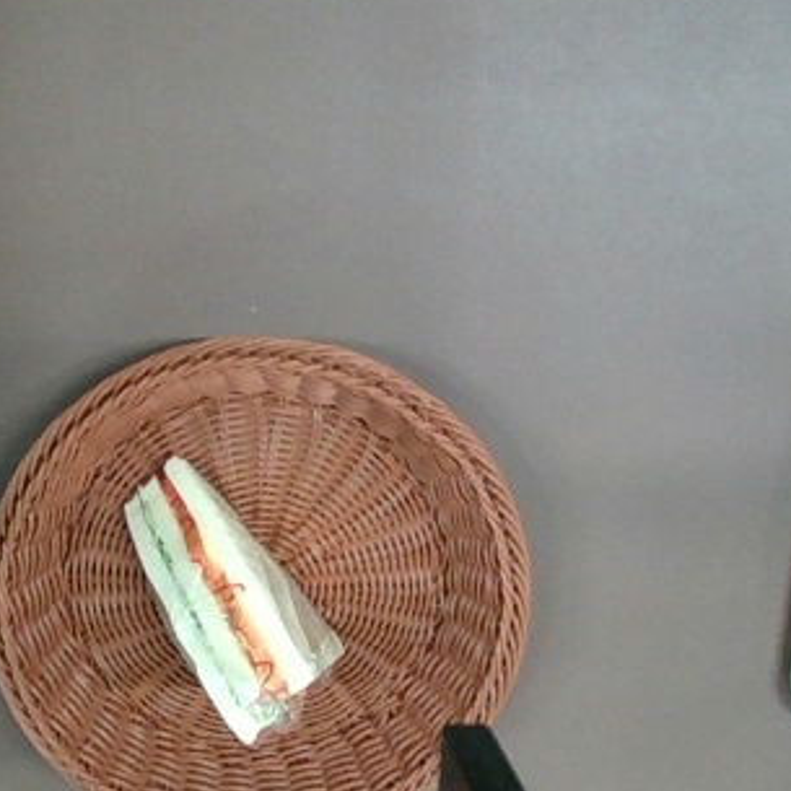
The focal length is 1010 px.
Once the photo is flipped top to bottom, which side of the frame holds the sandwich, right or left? left
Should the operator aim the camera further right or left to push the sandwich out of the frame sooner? right
